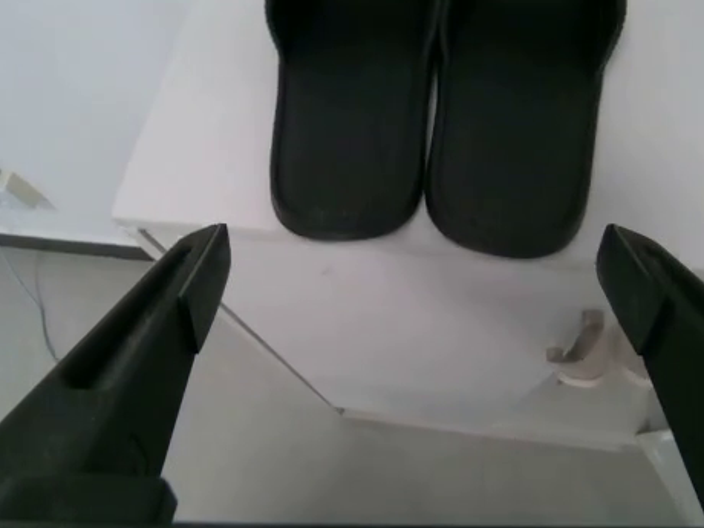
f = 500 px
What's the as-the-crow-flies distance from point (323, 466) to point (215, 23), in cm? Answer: Straight line: 88.9 cm.
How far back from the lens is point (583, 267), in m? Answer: 0.238 m or so.
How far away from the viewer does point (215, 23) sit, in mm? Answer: Looks like 321 mm.
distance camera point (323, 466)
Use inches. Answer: Approximately 39.7 in.
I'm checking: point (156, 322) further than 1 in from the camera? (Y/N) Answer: Y
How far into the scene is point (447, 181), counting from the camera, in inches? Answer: I'd estimate 9.5 in.
